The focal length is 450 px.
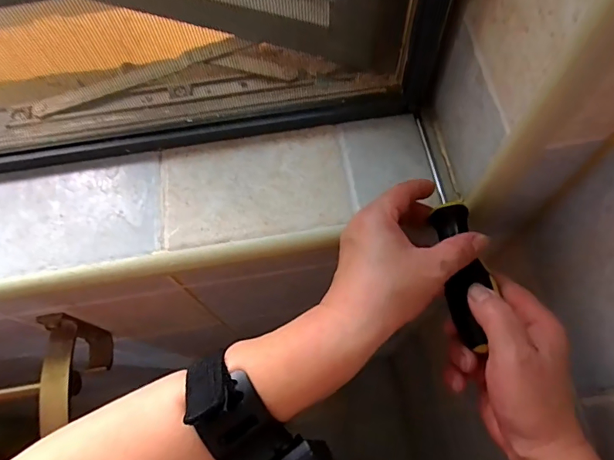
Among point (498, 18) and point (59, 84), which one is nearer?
point (498, 18)

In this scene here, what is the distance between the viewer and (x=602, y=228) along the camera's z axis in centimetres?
28.1

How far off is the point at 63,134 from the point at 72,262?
0.113 meters

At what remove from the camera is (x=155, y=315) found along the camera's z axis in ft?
1.505

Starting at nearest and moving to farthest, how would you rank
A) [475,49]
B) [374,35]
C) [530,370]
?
[530,370]
[475,49]
[374,35]

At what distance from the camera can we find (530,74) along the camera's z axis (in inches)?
8.99

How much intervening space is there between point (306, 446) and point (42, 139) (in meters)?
0.325

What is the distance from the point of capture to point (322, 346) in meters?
0.249

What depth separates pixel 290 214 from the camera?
35.6 centimetres

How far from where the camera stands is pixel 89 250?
351 mm

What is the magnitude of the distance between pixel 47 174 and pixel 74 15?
383 millimetres

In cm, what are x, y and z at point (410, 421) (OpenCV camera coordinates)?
(26.2, 48.3, 113.4)

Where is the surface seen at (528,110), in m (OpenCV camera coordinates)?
(0.118, -0.063, 0.237)

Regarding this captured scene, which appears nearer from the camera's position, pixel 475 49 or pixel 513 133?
pixel 513 133

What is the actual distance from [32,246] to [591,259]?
1.339 ft

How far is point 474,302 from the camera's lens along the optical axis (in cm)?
27.3

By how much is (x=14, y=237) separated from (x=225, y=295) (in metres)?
0.196

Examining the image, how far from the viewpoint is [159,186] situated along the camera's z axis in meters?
0.371

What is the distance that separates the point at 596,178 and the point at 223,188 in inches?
10.37

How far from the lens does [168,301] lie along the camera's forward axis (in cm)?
43.7

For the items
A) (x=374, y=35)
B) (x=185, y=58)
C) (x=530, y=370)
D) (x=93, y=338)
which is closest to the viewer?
(x=530, y=370)

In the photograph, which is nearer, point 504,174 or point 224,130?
point 504,174

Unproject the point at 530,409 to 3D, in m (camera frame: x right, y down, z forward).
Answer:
(0.122, 0.098, 0.243)
